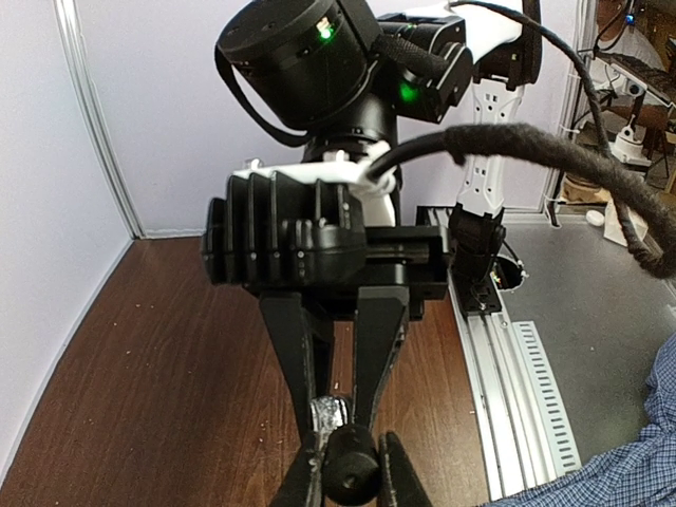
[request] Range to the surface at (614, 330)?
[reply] 48.0 cm
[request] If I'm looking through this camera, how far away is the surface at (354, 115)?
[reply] 17.5 cm
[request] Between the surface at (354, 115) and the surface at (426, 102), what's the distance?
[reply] 4.6 cm
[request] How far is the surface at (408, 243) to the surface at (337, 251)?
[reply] 7.8 cm
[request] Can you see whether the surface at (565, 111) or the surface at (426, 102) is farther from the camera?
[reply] the surface at (565, 111)
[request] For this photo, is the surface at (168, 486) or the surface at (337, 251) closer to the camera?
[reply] the surface at (337, 251)
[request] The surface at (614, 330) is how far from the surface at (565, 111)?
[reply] 43.7 cm
